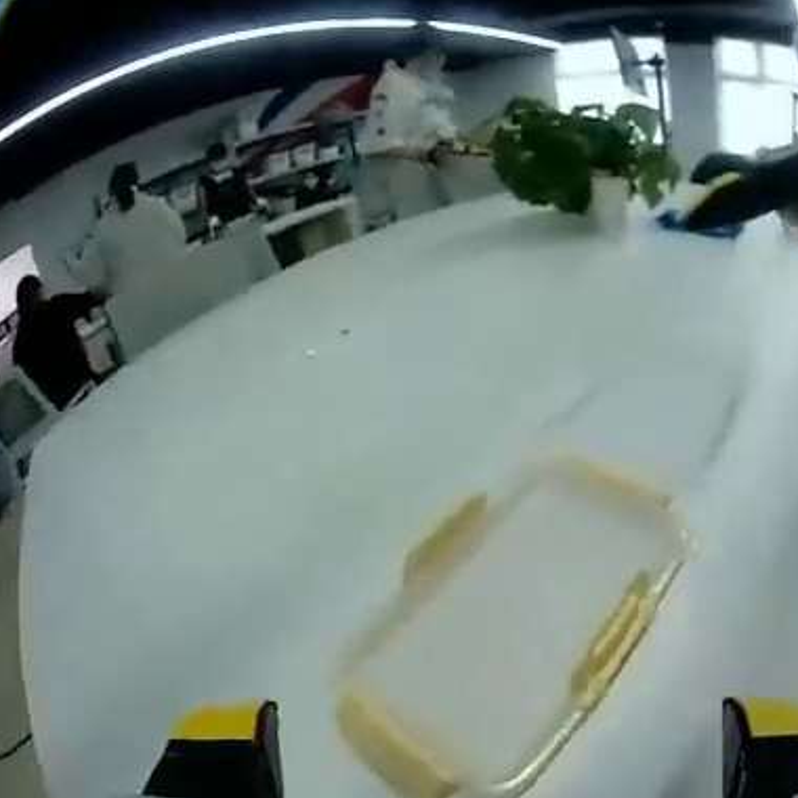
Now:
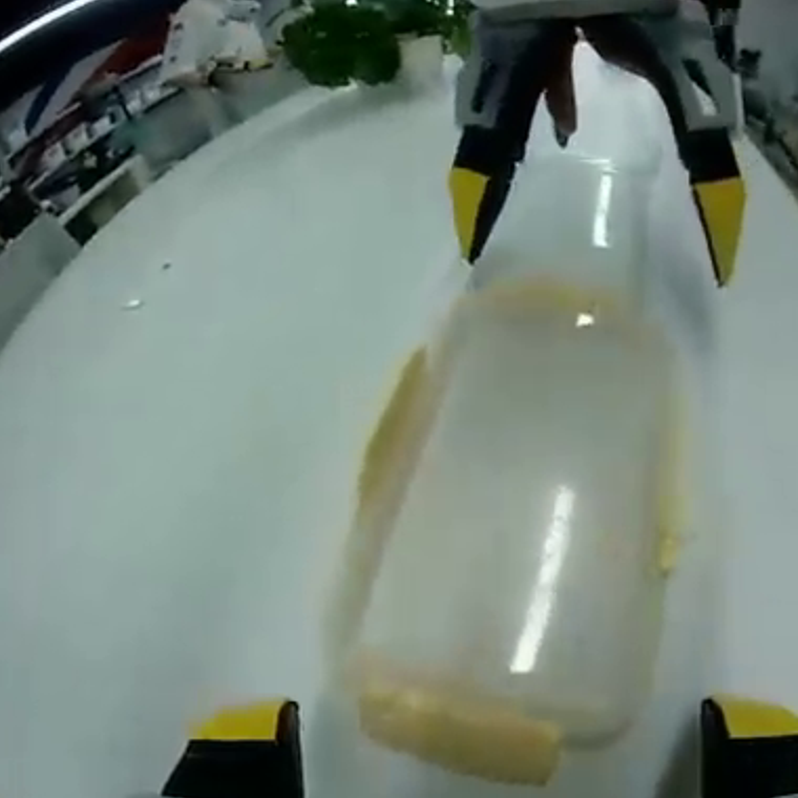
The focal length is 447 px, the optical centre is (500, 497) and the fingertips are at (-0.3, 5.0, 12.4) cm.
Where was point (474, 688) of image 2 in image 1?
[415, 725]
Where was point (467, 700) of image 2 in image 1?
[406, 731]
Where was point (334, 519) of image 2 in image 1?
[377, 588]
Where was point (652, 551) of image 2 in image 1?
[583, 679]
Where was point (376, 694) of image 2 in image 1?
[350, 700]
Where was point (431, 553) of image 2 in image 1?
[431, 635]
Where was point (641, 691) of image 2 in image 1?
[527, 776]
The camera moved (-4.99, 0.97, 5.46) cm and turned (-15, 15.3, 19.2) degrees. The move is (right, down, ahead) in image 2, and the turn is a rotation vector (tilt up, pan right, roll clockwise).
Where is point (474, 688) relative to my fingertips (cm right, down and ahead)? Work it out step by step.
In image 1: (415, 725)
Lens distortion: large, but it mostly cancels out here
Corrected for the turn = (415, 725) rotated by (15, -15.3, -19.2) degrees = (360, 637)
Disparity in x = 360 − 474 = -114 px
Pixels from centre = 360 − 500 = -140 px
Depth = (focal length × move right − pixels from centre × move ahead) ÷ disparity = (447 × (-4.99) − (-140) × 5.46) ÷ (-114) = (-2230.53 − (-764.4)) ÷ (-114) = -1466.13 ÷ (-114) = 12.9 cm
Right of the camera ≈ -0.8 cm
Down from the camera ≈ 5.9 cm
From the fingertips = (right, down, depth) − fingertips = (-0.8, 5.9, 12.9) − (-0.3, 5.0, 12.4) = (-0.5, 0.9, 0.5) cm
Is that point where the fingertips would close? yes
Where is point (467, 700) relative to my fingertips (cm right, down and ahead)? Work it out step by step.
In image 1: (406, 731)
Lens distortion: large, but it mostly cancels out here
Corrected for the turn = (406, 731) rotated by (15, -15.3, -19.2) degrees = (354, 645)
Disparity in x = 354 − 467 = -113 px
Pixels from centre = 354 − 500 = -146 px
Depth = (focal length × move right − pixels from centre × move ahead) ÷ disparity = (447 × (-4.99) − (-146) × 5.46) ÷ (-113) = (-2230.53 − (-797.16)) ÷ (-113) = -1433.37 ÷ (-113) = 12.7 cm
Right of the camera ≈ -1.0 cm
Down from the camera ≈ 6.2 cm
From the fingertips = (right, down, depth) − fingertips = (-1.0, 6.2, 12.7) − (-0.3, 5.0, 12.4) = (-0.7, 1.2, 0.3) cm
Is that point where the fingertips would close? maybe
